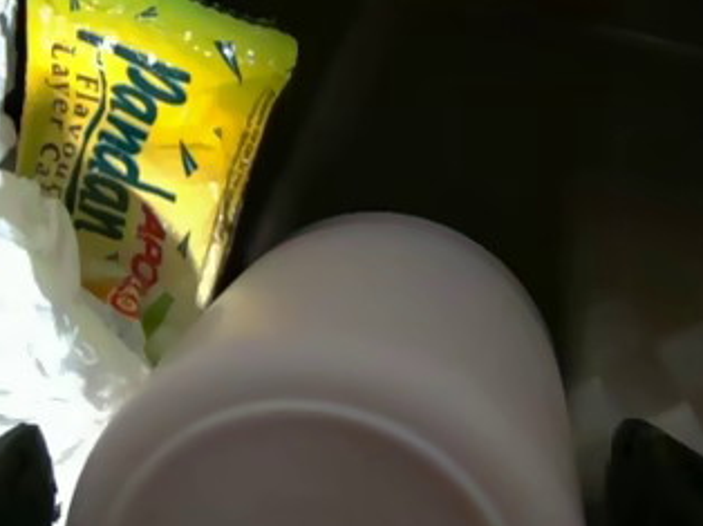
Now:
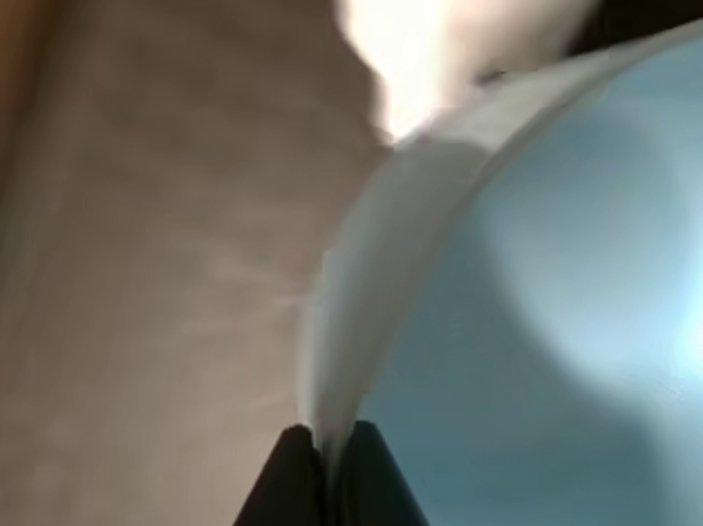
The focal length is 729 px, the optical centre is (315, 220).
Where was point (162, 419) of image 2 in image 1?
out of view
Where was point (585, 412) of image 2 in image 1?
out of view
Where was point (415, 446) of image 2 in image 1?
out of view
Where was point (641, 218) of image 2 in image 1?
out of view
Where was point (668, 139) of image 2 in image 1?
out of view
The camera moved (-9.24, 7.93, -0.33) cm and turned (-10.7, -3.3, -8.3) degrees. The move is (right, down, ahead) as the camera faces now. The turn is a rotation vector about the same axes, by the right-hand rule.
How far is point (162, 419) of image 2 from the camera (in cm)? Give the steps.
Same point in image 1: out of view, so can't triangulate
Estimated depth ≈ 22.6 cm
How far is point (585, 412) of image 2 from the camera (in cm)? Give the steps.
Same point in image 1: out of view, so can't triangulate
Estimated depth ≈ 14.3 cm
